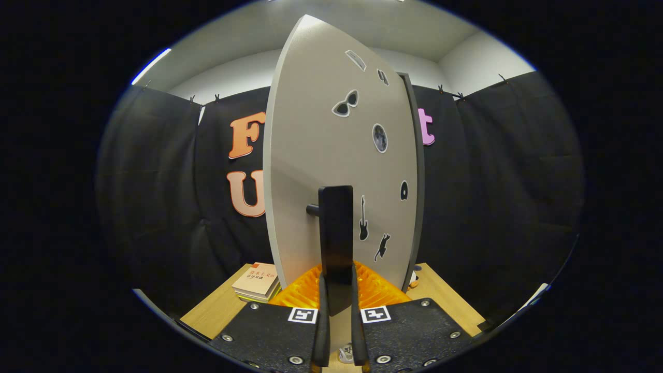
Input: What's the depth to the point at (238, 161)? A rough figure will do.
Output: Roughly 83 centimeters.
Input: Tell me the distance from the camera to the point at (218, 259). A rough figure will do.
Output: Estimated at 83 centimeters.
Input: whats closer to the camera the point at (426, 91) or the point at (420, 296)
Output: The point at (420, 296), it seems.
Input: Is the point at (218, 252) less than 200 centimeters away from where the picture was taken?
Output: Yes
